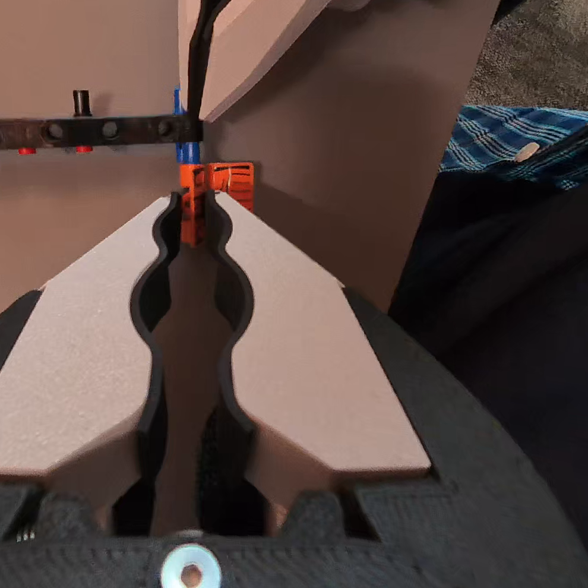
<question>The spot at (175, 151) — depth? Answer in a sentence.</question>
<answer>From where the picture was taken, the spot at (175, 151) is about 6.2 inches away.</answer>
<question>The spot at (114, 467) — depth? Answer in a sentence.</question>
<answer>From where the picture was taken, the spot at (114, 467) is about 2.7 inches away.</answer>
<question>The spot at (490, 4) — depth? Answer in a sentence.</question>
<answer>From where the picture was taken, the spot at (490, 4) is about 8.1 inches away.</answer>
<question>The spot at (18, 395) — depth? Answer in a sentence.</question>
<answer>From where the picture was taken, the spot at (18, 395) is about 2.7 inches away.</answer>
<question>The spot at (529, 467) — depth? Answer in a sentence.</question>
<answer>From where the picture was taken, the spot at (529, 467) is about 2.9 inches away.</answer>
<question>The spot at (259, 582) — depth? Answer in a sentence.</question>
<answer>From where the picture was taken, the spot at (259, 582) is about 2.1 inches away.</answer>
